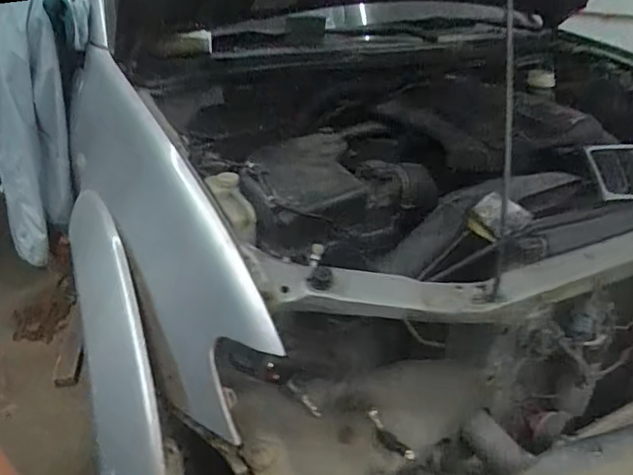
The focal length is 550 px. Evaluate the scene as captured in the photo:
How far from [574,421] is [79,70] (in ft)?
4.251

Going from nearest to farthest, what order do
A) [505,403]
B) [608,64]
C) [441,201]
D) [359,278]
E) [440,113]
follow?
[359,278], [505,403], [441,201], [440,113], [608,64]

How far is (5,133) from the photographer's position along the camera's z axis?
4.642 ft

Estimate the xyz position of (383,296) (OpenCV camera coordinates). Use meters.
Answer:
(0.092, 0.080, 0.750)

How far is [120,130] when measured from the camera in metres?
1.102

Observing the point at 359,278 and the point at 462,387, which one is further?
the point at 462,387

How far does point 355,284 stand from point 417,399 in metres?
0.254

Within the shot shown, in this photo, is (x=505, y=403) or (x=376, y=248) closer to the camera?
(x=505, y=403)

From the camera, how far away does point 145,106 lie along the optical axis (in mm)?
1017

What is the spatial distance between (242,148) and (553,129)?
635 mm

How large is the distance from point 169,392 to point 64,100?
2.989 ft

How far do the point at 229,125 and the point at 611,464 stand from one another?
3.162 ft

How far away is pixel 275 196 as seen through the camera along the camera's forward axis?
35.13 inches

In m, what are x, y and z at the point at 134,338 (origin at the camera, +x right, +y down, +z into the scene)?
(-0.269, 0.149, 0.807)

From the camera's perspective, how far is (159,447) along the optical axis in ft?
2.415

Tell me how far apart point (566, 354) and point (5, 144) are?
1.402 metres

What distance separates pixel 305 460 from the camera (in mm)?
799

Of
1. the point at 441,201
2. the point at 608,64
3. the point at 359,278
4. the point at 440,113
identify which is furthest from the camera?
the point at 608,64

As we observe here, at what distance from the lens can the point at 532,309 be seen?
78.2 cm

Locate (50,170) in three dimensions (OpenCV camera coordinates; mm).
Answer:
(-693, -174, 1419)

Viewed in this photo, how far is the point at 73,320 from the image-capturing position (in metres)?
2.523

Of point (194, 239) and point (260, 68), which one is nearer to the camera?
point (194, 239)

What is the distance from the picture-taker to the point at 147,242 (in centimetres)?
100.5
